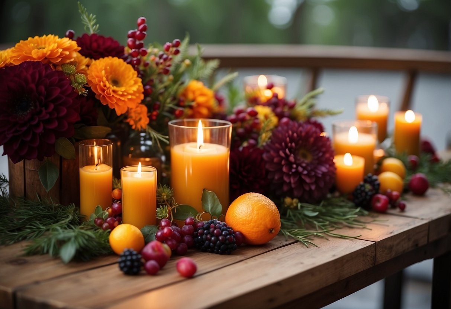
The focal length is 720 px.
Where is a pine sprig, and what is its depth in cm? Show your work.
Location: (320, 219)
Opposite edges: (281, 224), (368, 213)
Size in pixels = √((368 - 281)² + (224 - 213)²) = 88 px
True size ≈ 12.8 cm
Distance from the camera = focal length · true size / size in pixels = 720 · 12.8 / 88 = 104.7 cm
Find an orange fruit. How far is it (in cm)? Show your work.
Location: (254, 218)
Opposite edges: (232, 203), (277, 234)
Size in pixels = √((277 - 232)² + (234 - 203)²) = 55 px
True size ≈ 7.2 cm
Distance from the camera = focal length · true size / size in pixels = 720 · 7.2 / 55 = 94.3 cm
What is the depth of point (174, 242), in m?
0.905
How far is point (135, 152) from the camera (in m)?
1.074
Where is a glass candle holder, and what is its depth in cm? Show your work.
Location: (200, 159)
Opposite edges: (198, 119), (201, 211)
Size in pixels = √((201 - 198)² + (211 - 119)²) = 92 px
True size ≈ 13.0 cm
Distance from the camera = focal length · true size / size in pixels = 720 · 13.0 / 92 = 101.7 cm
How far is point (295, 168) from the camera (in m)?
1.062
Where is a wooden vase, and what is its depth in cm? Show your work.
Location: (34, 186)
Opposite edges: (9, 178), (79, 183)
Size in pixels = √((79 - 9)² + (183 - 178)²) = 70 px
True size ≈ 9.8 cm
Distance from the camera = focal length · true size / size in pixels = 720 · 9.8 / 70 = 100.8 cm
